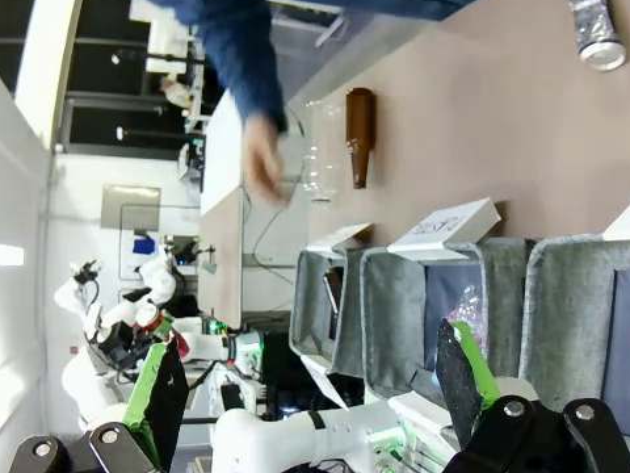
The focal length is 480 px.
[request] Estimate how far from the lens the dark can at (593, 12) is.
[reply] 381 mm, roughly.
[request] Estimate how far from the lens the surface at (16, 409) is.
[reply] 3493 mm, roughly.
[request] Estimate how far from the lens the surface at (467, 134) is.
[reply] 643 mm, roughly.
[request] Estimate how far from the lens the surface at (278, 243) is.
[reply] 2231 mm, roughly.
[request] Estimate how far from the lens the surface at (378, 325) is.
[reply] 730 mm, roughly.
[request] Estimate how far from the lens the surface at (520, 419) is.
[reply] 100 mm, roughly.
